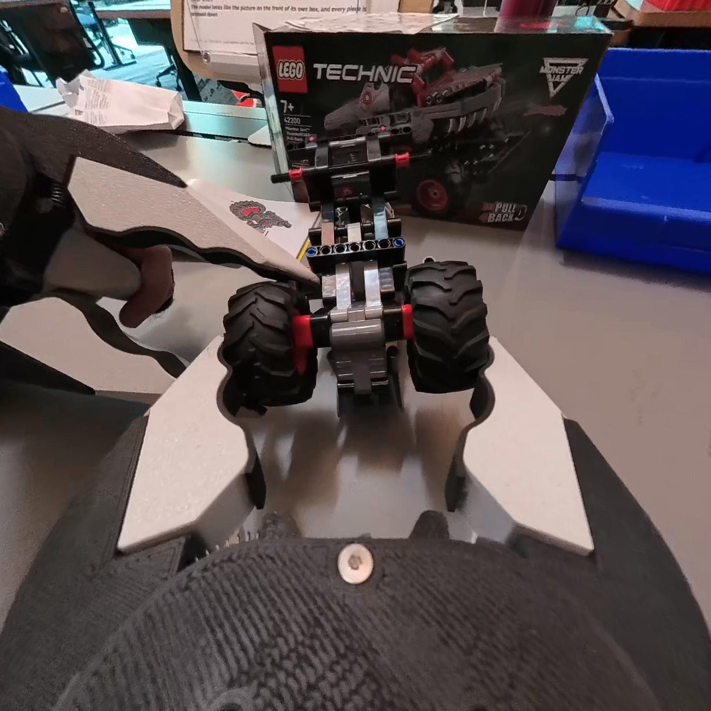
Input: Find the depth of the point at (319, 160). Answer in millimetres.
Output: Close to 179 millimetres.
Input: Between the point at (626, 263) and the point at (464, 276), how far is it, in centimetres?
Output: I'd say 26.5 centimetres.
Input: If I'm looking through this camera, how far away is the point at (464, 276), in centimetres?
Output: Depth: 11.6 centimetres.
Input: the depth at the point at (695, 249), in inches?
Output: It's about 9.3 inches away.
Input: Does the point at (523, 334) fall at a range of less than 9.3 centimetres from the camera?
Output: nope
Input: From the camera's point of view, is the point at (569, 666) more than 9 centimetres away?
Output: nope
